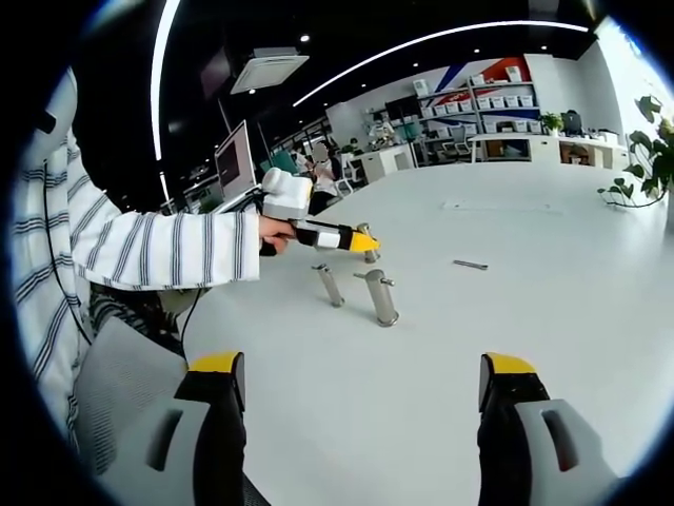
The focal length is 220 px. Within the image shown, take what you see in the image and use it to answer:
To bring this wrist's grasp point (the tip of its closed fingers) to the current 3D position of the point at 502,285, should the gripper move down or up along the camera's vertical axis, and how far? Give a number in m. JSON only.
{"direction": "up", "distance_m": 0.028}

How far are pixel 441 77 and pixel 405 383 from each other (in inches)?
233.31

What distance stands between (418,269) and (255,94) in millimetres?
4271

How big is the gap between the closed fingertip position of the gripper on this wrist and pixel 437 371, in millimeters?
92

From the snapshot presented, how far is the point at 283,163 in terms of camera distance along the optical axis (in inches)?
69.45

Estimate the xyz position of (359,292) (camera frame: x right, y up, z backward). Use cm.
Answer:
(1.1, -4.9, -30.9)

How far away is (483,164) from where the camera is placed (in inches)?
30.69

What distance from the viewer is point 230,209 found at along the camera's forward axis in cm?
60.7

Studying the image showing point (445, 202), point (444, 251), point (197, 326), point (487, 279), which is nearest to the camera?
point (487, 279)

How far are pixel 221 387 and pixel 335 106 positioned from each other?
21.514ft

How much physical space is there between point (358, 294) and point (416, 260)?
0.104m

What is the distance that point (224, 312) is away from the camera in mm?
376

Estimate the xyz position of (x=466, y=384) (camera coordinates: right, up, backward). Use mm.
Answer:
(95, -105, -146)

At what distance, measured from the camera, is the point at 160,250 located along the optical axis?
0.737 ft

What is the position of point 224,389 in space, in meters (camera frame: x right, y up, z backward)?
(-0.052, -0.054, -0.068)

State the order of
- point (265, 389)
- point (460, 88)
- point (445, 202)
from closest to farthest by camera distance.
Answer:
point (265, 389)
point (445, 202)
point (460, 88)

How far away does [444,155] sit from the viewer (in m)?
4.347

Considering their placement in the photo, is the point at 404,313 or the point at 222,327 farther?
the point at 222,327

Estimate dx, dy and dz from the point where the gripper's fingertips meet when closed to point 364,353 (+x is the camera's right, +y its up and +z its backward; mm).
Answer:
(9, -37, -88)

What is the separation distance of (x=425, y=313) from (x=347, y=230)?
0.165m

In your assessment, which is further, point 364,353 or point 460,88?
point 460,88

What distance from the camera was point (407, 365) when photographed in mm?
185

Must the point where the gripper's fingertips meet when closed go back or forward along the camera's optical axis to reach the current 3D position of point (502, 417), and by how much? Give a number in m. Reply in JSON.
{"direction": "back", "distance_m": 0.076}

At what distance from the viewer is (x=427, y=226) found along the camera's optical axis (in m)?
0.426

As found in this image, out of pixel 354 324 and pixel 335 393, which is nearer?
pixel 335 393

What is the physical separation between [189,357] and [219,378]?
1.066 feet

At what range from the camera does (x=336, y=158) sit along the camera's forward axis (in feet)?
9.400
